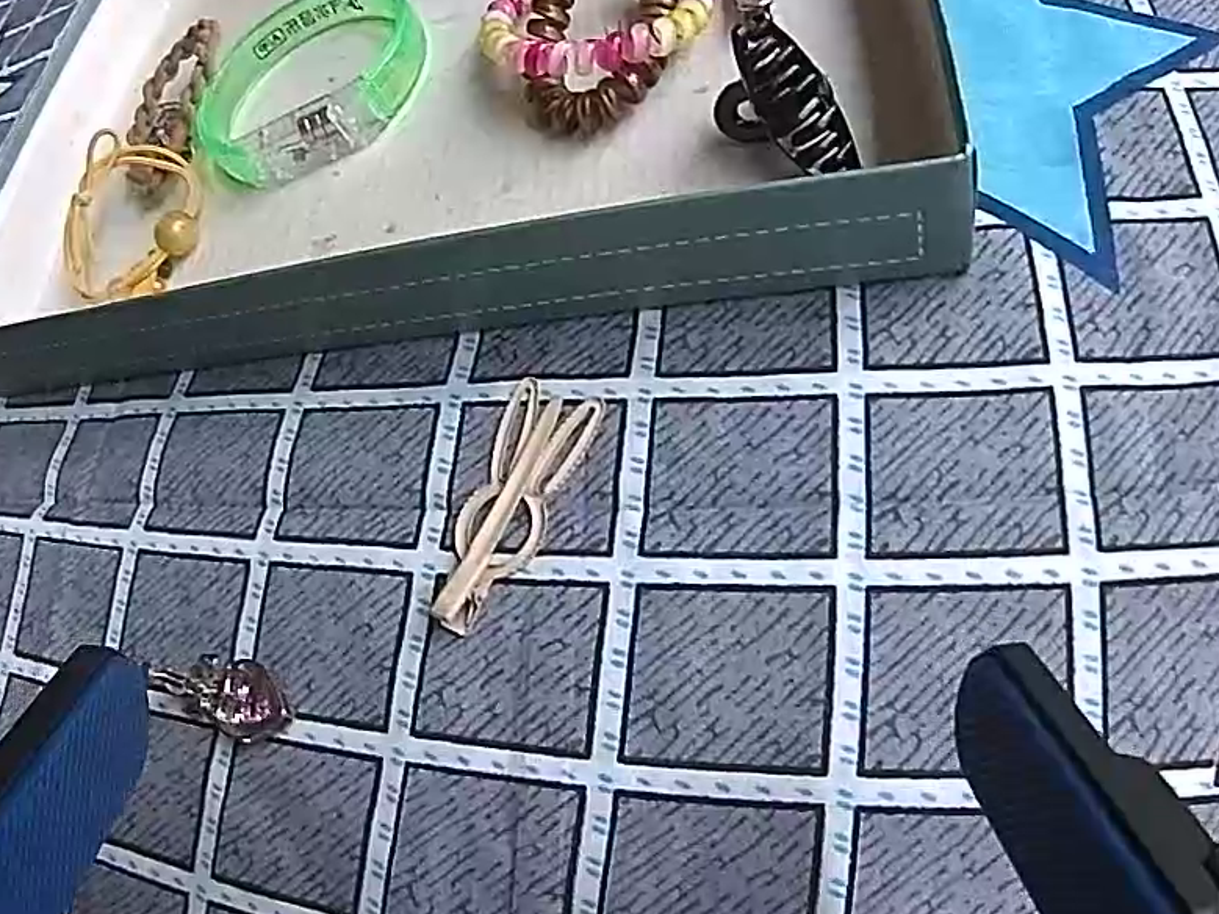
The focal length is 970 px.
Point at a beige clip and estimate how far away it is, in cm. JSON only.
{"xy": [515, 495], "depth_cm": 19.4}
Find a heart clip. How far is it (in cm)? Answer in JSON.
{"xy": [243, 698], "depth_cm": 19.1}
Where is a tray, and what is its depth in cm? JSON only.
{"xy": [498, 276], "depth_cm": 20.1}
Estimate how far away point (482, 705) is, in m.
0.179
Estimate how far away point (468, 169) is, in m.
0.245
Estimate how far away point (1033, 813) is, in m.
0.082
